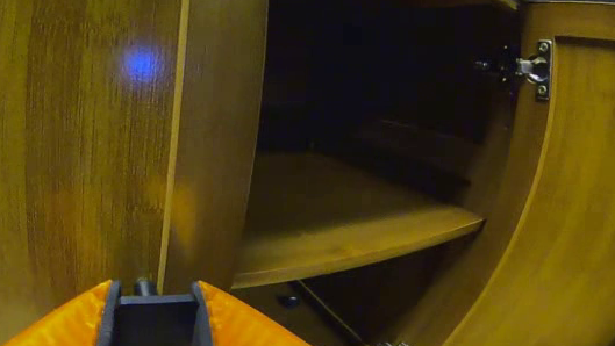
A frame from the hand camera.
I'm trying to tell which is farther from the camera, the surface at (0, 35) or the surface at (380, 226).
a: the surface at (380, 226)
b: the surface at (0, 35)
a
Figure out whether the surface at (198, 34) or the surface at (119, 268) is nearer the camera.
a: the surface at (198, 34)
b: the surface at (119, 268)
a
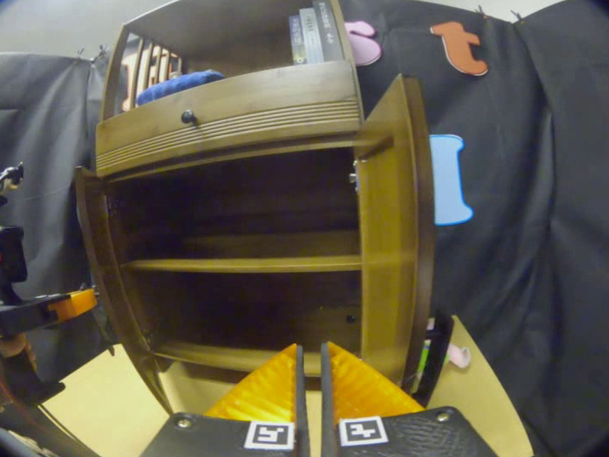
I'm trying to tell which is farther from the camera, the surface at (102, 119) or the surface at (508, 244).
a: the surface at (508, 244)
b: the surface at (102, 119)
a
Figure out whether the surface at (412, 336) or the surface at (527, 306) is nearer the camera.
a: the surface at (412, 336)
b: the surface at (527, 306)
a
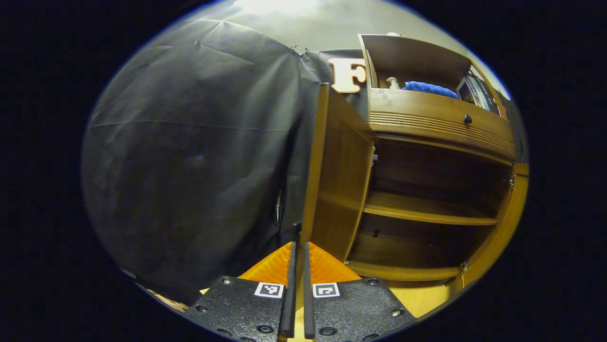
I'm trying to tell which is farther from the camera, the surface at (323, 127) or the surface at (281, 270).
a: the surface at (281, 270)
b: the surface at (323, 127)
b
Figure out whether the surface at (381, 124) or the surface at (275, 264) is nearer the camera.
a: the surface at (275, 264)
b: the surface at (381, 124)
a
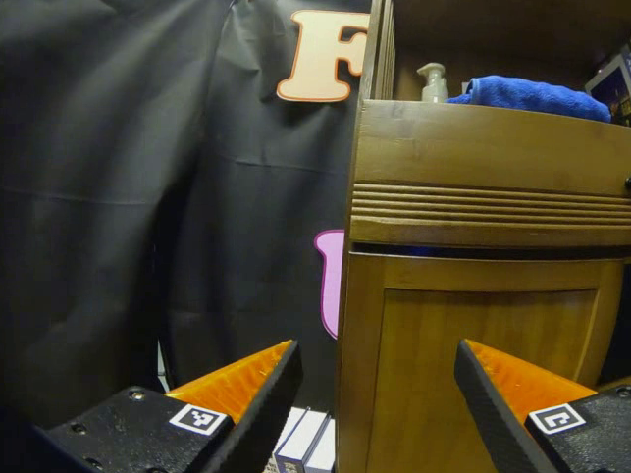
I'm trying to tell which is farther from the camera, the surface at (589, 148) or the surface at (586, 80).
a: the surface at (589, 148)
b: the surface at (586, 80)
b
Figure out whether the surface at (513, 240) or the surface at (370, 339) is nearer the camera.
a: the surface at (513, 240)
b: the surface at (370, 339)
a
